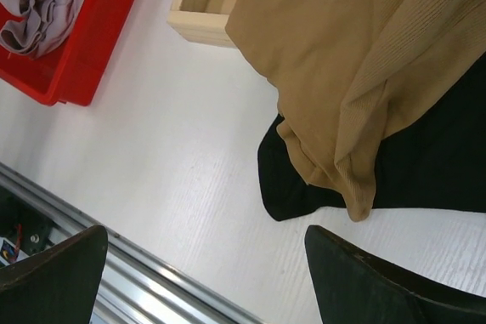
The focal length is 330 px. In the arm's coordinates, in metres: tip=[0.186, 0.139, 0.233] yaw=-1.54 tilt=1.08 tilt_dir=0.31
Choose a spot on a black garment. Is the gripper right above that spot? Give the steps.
Black garment: at (430, 164)
Going straight down, the gripper lands at: (307, 231)
Offset right in the picture ~ 0.110 m
Offset up in the picture ~ 0.053 m
Picture right, in the arm's axes = (cos(yaw), sin(yaw)) = (cos(-1.54), sin(-1.54)) = (0.031, -1.000)
Picture up, in the arm's axes = (-sin(yaw), cos(yaw)) = (1.000, 0.031)
Move = offset right * picture right + offset up * picture up = 0.110 * (0.031, -1.000) + 0.053 * (1.000, 0.031) = (0.056, -0.108) m
New position = tip + move = (0.186, 0.139) + (0.056, -0.108) = (0.242, 0.031) m
Length of the move = sqrt(0.056**2 + (-0.108)**2) = 0.122 m
Lined up (within 0.02 m)? 0.122 >= 0.02, so no
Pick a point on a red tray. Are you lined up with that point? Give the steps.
Red tray: at (67, 75)
Going straight down, the gripper lands at: (307, 231)
Offset right in the picture ~ -0.299 m
Offset up in the picture ~ 0.207 m
Picture right, in the arm's axes = (cos(yaw), sin(yaw)) = (cos(-1.54), sin(-1.54)) = (0.031, -1.000)
Picture up, in the arm's axes = (-sin(yaw), cos(yaw)) = (1.000, 0.031)
Move = offset right * picture right + offset up * picture up = -0.299 * (0.031, -1.000) + 0.207 * (1.000, 0.031) = (0.198, 0.305) m
New position = tip + move = (0.186, 0.139) + (0.198, 0.305) = (0.384, 0.444) m
Length of the move = sqrt(0.198**2 + 0.305**2) = 0.364 m
Lined up (within 0.02 m)? 0.364 >= 0.02, so no
